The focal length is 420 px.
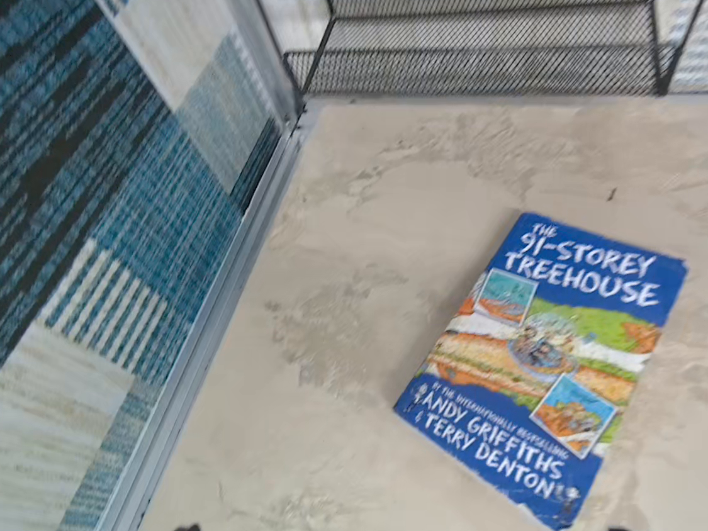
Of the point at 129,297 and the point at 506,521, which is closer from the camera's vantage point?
the point at 506,521

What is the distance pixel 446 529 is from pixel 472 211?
0.253 m

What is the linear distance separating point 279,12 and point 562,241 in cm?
39.6

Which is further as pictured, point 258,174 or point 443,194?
point 258,174

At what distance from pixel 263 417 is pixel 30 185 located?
228 mm

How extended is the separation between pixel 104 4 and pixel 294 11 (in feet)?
0.645

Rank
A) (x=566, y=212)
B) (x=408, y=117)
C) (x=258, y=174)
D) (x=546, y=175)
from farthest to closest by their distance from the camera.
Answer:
(x=258, y=174) > (x=408, y=117) > (x=546, y=175) > (x=566, y=212)

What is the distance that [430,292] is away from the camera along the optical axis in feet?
1.197

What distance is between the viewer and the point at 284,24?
0.509 m

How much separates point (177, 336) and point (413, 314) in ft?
0.844

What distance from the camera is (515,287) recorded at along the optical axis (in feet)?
1.041

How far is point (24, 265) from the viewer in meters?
0.328

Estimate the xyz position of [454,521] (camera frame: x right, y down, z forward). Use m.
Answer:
(0.068, 0.159, 0.272)

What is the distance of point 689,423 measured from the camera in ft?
0.847

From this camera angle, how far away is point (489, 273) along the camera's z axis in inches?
13.03

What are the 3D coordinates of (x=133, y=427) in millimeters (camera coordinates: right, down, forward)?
(-203, 143, 422)

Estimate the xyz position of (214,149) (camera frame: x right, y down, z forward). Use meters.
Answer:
(-0.151, -0.121, 0.498)

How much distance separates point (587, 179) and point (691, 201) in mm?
88

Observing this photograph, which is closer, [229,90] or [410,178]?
[410,178]

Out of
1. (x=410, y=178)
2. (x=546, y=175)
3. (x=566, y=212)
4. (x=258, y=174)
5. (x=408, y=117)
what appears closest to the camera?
(x=566, y=212)

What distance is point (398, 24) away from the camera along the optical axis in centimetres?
45.8

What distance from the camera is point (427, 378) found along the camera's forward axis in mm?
302

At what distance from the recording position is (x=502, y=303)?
0.314m
